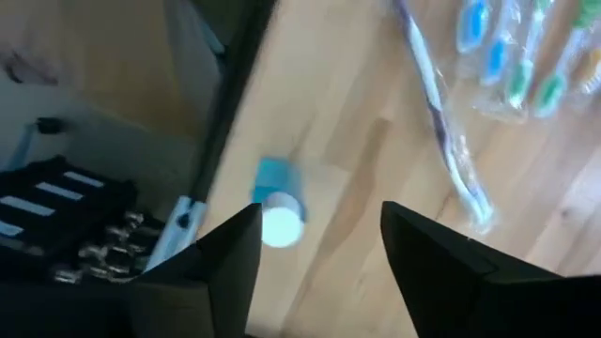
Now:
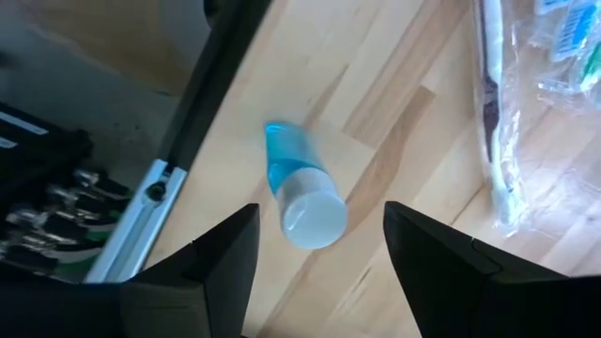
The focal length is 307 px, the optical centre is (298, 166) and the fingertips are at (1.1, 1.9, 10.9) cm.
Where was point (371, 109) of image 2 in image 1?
[343, 140]
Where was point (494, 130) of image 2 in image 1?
[445, 144]
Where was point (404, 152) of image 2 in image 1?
[375, 172]
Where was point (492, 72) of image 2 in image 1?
[432, 100]
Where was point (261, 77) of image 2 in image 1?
[254, 124]
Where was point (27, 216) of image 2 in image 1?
[92, 251]
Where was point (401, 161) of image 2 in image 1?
[374, 179]
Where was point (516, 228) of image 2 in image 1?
[490, 228]
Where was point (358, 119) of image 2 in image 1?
[333, 149]
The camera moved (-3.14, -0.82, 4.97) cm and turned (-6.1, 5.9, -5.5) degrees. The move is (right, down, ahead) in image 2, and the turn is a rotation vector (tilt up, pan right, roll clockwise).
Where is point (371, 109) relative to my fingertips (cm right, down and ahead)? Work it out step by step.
In image 1: (343, 140)
Lens distortion: small
With the camera's turn undone = (343, 140) rotated by (6.1, -5.9, 5.5) degrees = (315, 110)
Parallax in x = 315 − 371 = -56 px
Pixels from centre = 315 − 298 = 17 px
Depth = (focal length × move right − pixels from centre × move ahead) ÷ parallax = (307 × (-3.14) − 17 × 4.97) ÷ (-56) = (-963.98 − 84.49) ÷ (-56) = -1048.47 ÷ (-56) = 18.7 cm
Right of the camera = (x − centre x) × depth ÷ focal length = (371 − 298) × 18.7 ÷ 307 = 4.4 cm
Down from the camera = (y − centre y) × depth ÷ focal length = (109 − 166) × 18.7 ÷ 307 = -3.5 cm
From the fingertips = (right, down, depth) − fingertips = (4.4, -3.5, 18.7) − (1.1, 1.9, 10.9) = (3.3, -5.4, 7.8) cm
Between the fingers? no
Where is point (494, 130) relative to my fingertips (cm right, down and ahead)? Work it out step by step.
In image 1: (445, 144)
Lens distortion: small
With the camera's turn undone = (445, 144) rotated by (6.1, -5.9, 5.5) degrees = (412, 125)
Parallax in x = 412 − 494 = -82 px
Pixels from centre = 412 − 298 = 114 px
Depth = (focal length × move right − pixels from centre × move ahead) ÷ parallax = (307 × (-3.14) − 114 × 4.97) ÷ (-82) = (-963.98 − 566.58) ÷ (-82) = -1530.56 ÷ (-82) = 18.7 cm
Right of the camera ≈ 12.1 cm
Down from the camera ≈ -2.2 cm
From the fingertips = (right, down, depth) − fingertips = (12.1, -2.2, 18.7) − (1.1, 1.9, 10.9) = (11.0, -4.1, 7.8) cm
Between the fingers? no
